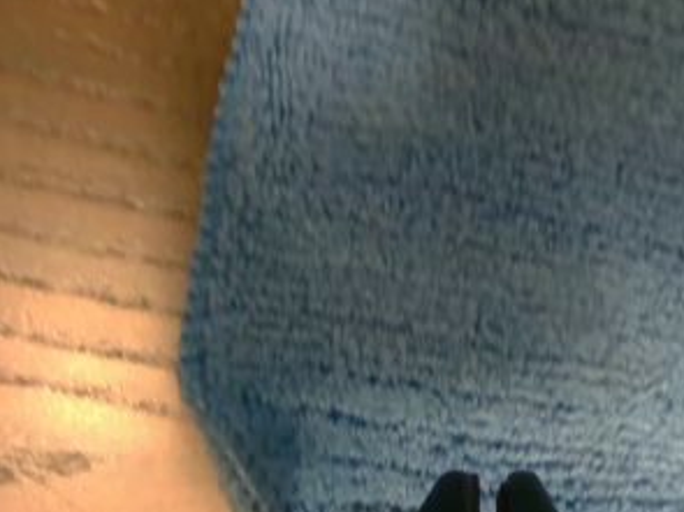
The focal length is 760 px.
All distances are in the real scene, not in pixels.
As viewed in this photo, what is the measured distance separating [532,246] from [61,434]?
0.250ft

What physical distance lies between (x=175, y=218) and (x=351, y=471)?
48 mm

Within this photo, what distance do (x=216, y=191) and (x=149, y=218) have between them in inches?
0.42

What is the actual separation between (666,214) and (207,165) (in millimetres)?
71

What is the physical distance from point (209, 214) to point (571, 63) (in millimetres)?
58

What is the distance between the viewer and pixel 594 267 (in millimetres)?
117

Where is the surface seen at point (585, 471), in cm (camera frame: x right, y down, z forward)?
(4.1, 3.7, 12.4)

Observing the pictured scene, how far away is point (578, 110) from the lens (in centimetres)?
11.1

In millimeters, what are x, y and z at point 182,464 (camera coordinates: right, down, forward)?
(-24, 32, 123)

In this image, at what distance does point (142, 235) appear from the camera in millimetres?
115

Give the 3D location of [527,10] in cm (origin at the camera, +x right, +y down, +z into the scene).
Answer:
(2.7, -3.6, 10.8)

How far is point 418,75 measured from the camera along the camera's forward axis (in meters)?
0.109

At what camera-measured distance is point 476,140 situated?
11.2 centimetres

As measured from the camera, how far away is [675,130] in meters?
0.112

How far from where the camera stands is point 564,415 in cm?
12.2

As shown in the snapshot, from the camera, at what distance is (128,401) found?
0.121 m

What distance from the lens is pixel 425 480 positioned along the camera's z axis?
0.123m

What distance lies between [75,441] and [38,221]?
3.3 centimetres
